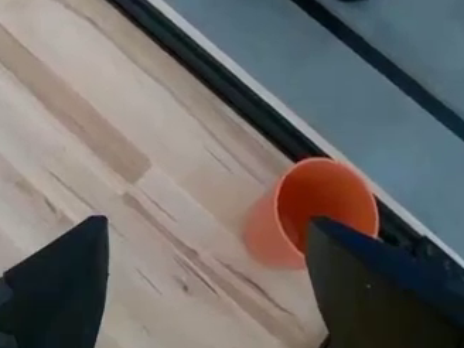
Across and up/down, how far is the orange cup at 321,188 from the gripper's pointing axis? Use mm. 107 millimetres to the right, 92 millimetres down
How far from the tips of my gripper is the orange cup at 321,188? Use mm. 272 millimetres
